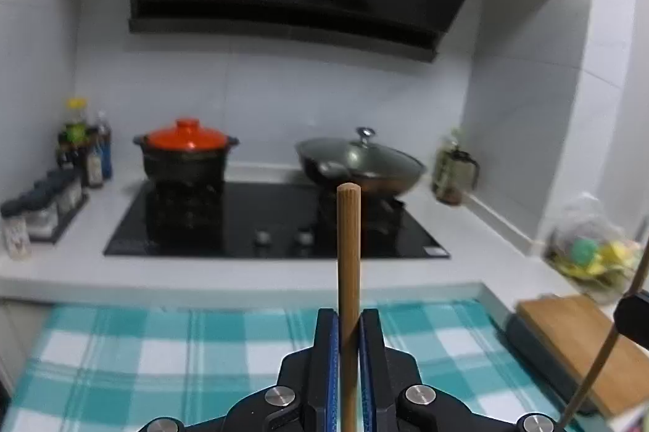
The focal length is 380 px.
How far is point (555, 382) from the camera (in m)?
0.53
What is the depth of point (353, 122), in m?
1.16
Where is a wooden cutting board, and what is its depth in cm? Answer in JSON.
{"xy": [588, 345], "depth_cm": 55.9}
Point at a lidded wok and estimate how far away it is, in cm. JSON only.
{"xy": [359, 167], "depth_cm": 81.8}
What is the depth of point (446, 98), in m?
1.20
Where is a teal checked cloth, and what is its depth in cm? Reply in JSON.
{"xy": [131, 370], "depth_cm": 47.4}
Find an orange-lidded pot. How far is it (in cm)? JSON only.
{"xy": [186, 155], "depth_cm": 73.8}
